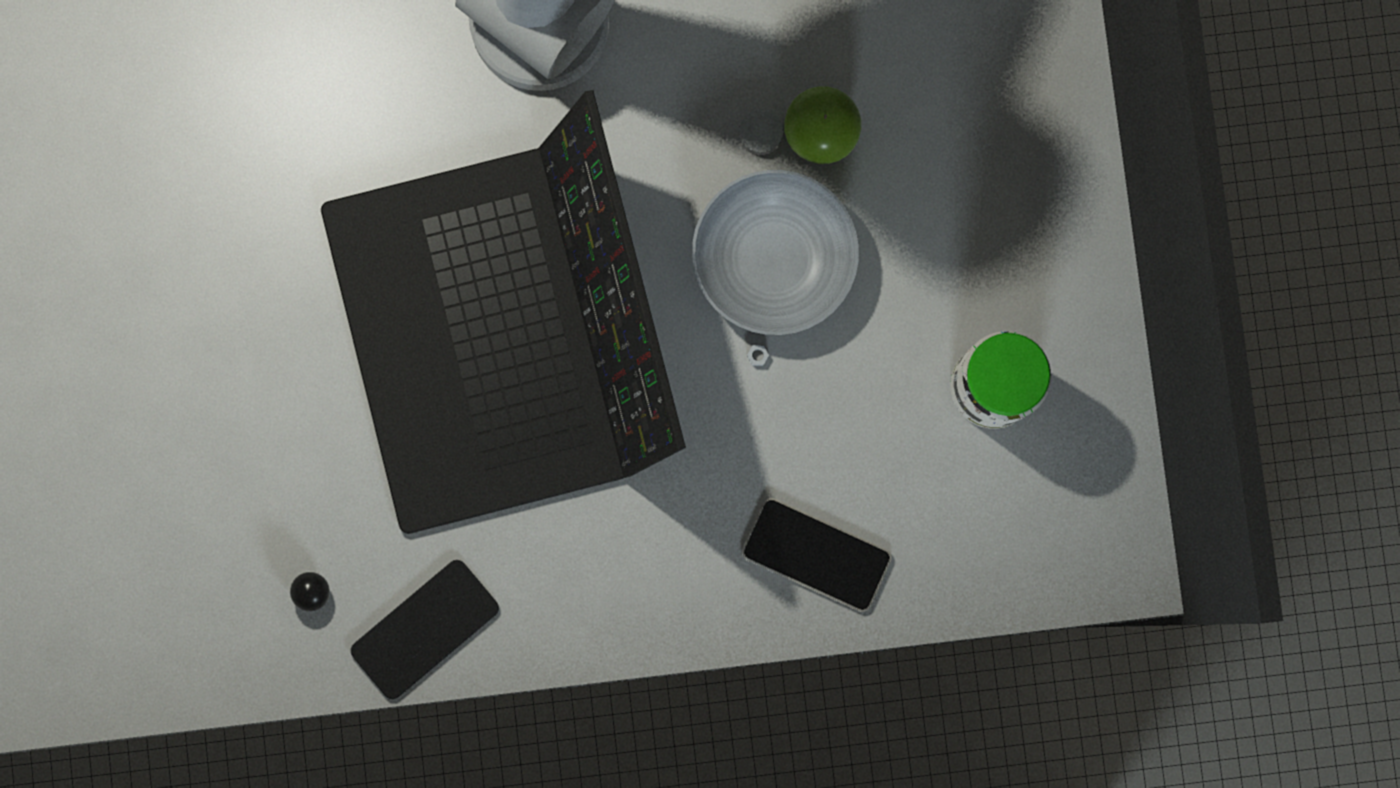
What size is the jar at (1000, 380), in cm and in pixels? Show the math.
True size ≈ 8.5 cm
Opposite edges: (969, 349), (1031, 411)
Size in the image = √((1031 − 969)² + (411 − 349)²) = 88 px
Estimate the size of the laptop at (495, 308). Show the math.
True size ≈ 34.8 cm
Opposite edges: (459, 168), (545, 498)
Size in the image = √((545 − 459)² + (498 − 168)²) = 341 px
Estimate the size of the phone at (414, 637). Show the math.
True size ≈ 14.5 cm
Opposite edges: (369, 676), (480, 582)
Size in the image = √((480 − 369)² + (676 − 582)²) = 145 px
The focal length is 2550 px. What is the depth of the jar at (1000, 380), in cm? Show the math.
Distance = focal length × true size / size in the image = 2550 × 8.5 / 88 = 246.3 cm
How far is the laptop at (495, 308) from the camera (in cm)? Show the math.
Distance = focal length × true size / size in the image = 2550 × 34.8 / 341 = 260.2 cm
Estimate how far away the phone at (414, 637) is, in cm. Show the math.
Distance = focal length × true size / size in the image = 2550 × 14.5 / 145 = 255.0 cm
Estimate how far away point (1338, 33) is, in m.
3.598
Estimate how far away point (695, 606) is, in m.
2.577
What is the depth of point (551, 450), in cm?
257.6
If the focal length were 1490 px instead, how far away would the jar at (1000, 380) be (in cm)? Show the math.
Distance = focal length × true size / size in the image = 1490 × 8.5 / 88 = 143.9 cm
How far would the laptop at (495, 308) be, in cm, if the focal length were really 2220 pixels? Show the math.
Distance = focal length × true size / size in the image = 2220 × 34.8 / 341 = 226.6 cm
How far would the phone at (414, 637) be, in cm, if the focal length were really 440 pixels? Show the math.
Distance = focal length × true size / size in the image = 440 × 14.5 / 145 = 44.0 cm
